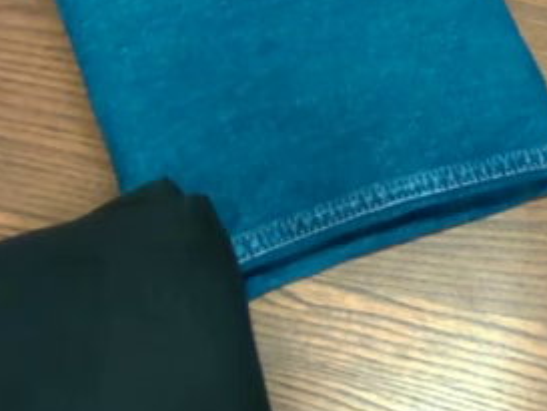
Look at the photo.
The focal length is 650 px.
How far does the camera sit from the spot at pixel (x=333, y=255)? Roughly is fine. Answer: 0.34 m
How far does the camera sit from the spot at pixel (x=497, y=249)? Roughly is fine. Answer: 0.34 m
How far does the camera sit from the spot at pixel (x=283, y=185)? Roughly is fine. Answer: 0.31 m
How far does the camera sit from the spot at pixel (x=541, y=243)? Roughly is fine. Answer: 0.34 m
